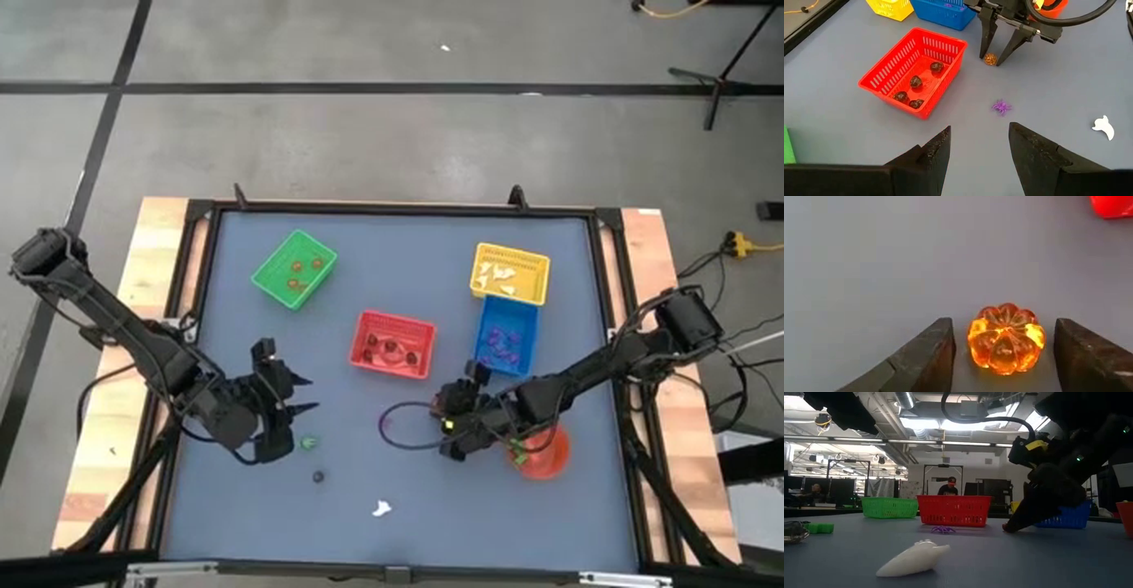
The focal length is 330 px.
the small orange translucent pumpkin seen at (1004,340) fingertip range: 0.01 m
